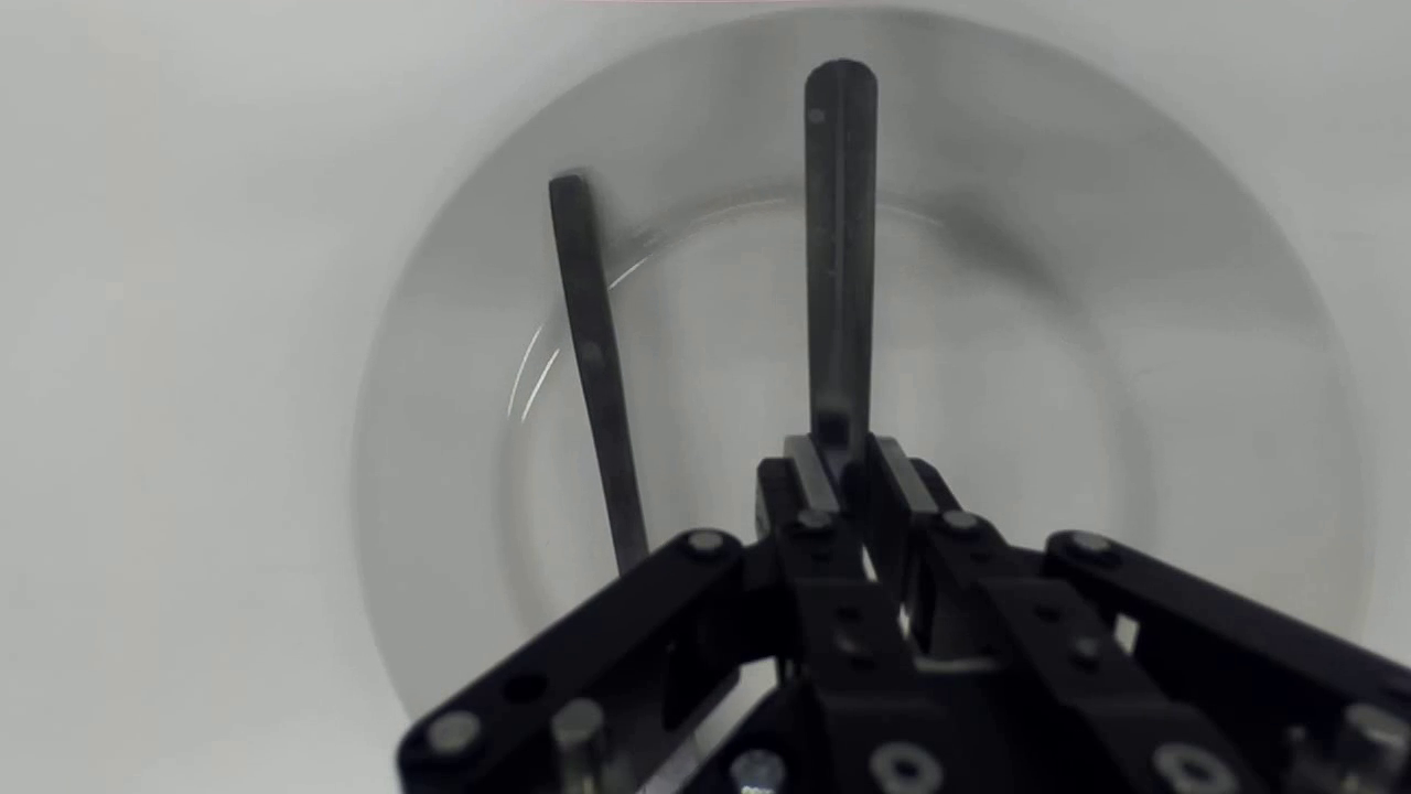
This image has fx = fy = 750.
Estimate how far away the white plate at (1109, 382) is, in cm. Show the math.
Real span ≈ 23.9 cm
Opposite edges: (365, 383), (1317, 301)
Span in pixels = sqrt((1317 - 365)^2 + (383 - 301)^2) = 956 px
Distance from the camera = focal length * real span / span in pixels = 750 * 23.9 / 956 = 18.8 cm
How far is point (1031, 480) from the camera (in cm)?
19.8
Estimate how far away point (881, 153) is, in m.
0.197
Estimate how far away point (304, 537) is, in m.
0.254
